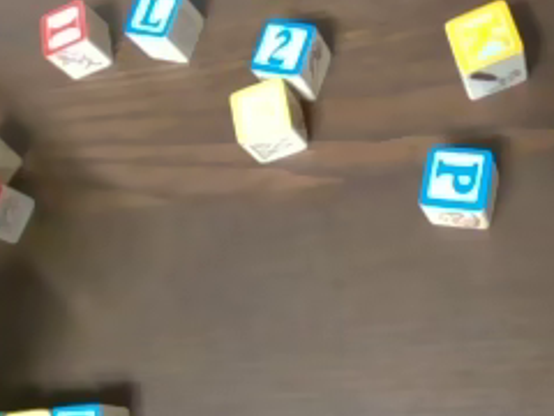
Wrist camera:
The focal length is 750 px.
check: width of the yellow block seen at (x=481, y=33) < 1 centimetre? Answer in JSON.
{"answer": false}
